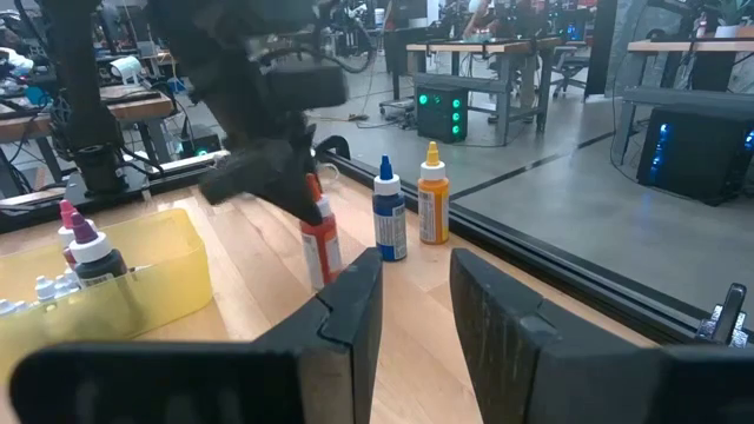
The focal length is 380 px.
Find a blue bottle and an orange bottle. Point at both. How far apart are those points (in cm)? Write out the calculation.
Blue bottle: pixel (389, 212), depth ≈ 40.4 cm
Orange bottle: pixel (435, 196), depth ≈ 43.3 cm
Offset across the image ≈ 5.7 cm
Depth offset = 43.3 − 40.4 = 2.9 cm
Straight-line distance = √(offset across the image² + depth offset²) = √(5.7² + 2.9²) = 6.4 cm
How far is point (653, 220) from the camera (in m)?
2.407
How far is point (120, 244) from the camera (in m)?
0.415
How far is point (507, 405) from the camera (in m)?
0.069
